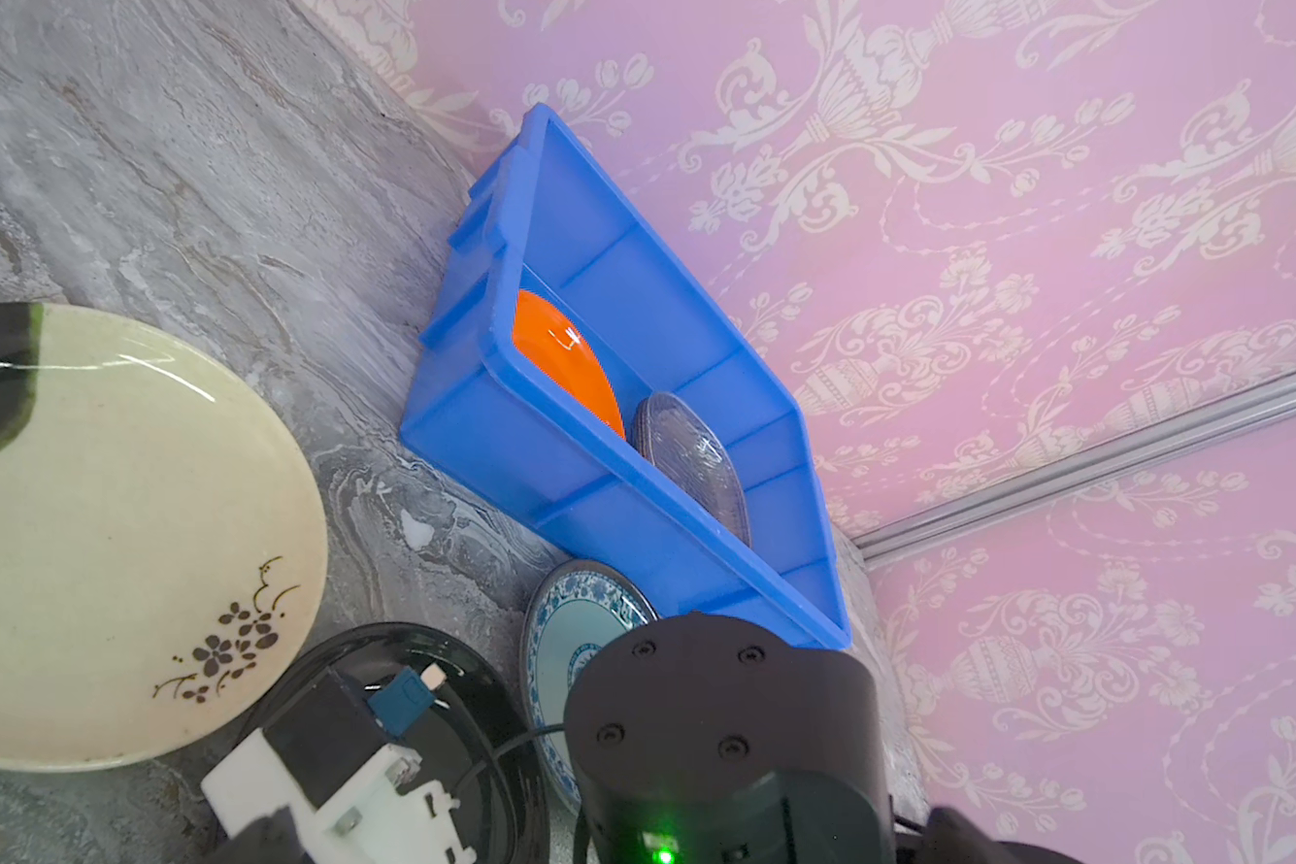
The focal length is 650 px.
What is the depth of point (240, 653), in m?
0.243
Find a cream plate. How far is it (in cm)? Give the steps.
Pixel: (35, 545)
Opposite edges: (22, 768), (47, 305)
Size in pixels = √((47 - 22)² + (768 - 305)²) = 464 px
True size ≈ 14.4 cm
Distance from the camera = focal length × true size / size in pixels = 650 × 14.4 / 464 = 20.2 cm
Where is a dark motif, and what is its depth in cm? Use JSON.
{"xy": [222, 658], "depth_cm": 23.9}
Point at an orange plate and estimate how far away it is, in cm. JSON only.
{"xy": [547, 339], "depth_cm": 45.4}
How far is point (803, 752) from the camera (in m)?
0.126
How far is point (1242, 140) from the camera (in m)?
0.549
